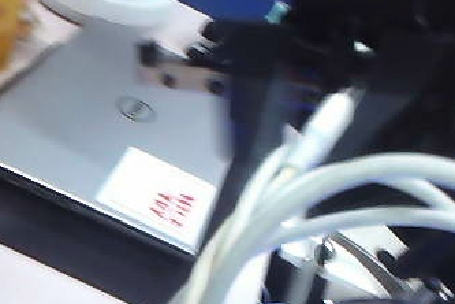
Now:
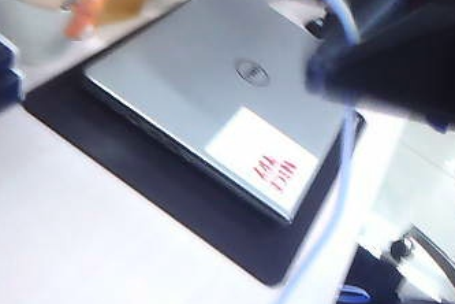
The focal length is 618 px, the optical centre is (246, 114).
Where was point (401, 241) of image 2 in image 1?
[322, 245]
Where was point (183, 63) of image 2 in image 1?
[61, 112]
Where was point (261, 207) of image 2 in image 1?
[163, 246]
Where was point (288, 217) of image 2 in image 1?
[193, 251]
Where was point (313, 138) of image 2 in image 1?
[208, 166]
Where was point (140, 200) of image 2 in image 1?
[31, 265]
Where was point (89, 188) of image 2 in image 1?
out of view
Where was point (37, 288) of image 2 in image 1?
out of view
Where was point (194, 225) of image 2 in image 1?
[95, 279]
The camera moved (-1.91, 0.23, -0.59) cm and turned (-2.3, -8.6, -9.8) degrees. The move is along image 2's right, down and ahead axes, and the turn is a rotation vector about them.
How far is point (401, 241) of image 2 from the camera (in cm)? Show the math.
In image 1: (322, 245)
Lens distortion: small
Without the rotation = (322, 245) rotated by (2.3, 8.6, 9.8) degrees = (395, 242)
Parallax in x = 395 - 401 = -6 px, too small to triangulate
Depth by eye ~ 178.7 cm
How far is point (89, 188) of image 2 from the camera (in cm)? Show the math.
In image 1: out of view, so can't triangulate
Depth by eye ~ 48.6 cm
